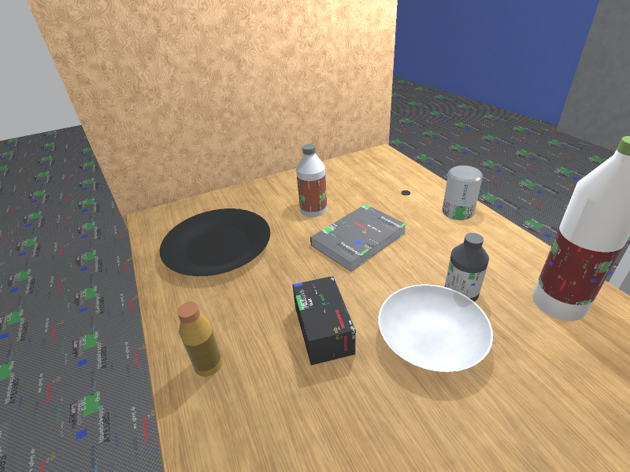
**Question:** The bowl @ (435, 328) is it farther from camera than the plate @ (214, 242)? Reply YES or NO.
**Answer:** NO

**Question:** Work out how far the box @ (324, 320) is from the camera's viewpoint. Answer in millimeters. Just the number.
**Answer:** 619

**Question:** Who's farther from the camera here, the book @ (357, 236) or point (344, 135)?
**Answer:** point (344, 135)

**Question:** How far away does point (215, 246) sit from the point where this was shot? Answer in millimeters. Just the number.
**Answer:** 884

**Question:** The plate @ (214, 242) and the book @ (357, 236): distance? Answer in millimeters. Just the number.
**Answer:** 331

